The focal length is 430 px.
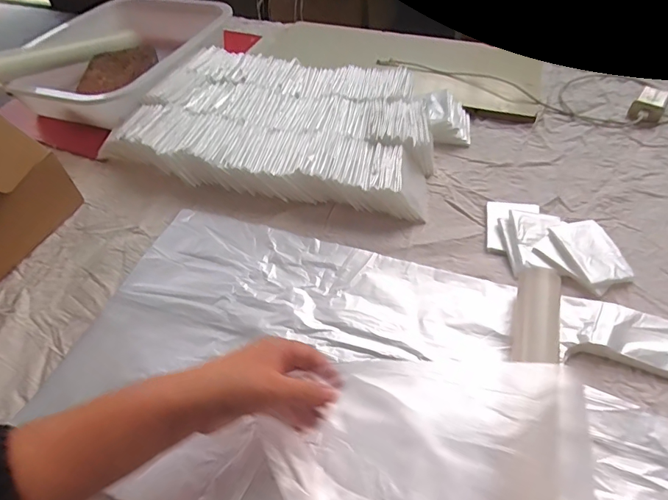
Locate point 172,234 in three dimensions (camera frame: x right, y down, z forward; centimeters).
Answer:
(-19.8, -1.9, 53.2)

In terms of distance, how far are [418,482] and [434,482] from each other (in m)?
0.01

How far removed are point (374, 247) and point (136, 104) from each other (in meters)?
0.43

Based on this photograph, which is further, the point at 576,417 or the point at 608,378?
the point at 608,378

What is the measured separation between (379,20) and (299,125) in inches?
46.79

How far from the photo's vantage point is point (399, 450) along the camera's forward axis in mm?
364

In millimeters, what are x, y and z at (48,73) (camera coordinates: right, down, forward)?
(-503, -311, 763)

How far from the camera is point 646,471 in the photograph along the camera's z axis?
13.58 inches

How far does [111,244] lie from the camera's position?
0.53 m

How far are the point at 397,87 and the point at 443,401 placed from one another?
47.0 centimetres

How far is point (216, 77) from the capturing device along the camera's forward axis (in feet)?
2.25

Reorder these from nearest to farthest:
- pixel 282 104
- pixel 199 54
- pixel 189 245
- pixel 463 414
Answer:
pixel 463 414, pixel 189 245, pixel 282 104, pixel 199 54

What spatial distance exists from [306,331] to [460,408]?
0.17 meters

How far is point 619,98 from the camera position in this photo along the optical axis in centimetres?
69.8

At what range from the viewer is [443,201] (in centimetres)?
57.1

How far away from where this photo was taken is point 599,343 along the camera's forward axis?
412 millimetres

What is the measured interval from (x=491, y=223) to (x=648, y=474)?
29.1 centimetres

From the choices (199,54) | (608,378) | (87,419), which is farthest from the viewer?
(199,54)

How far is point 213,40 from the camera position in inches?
30.44

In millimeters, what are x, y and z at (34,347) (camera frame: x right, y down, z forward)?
(-306, 100, 443)

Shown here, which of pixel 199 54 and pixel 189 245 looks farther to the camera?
pixel 199 54

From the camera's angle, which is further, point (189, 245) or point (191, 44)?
point (191, 44)

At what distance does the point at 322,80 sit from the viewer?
0.68 metres
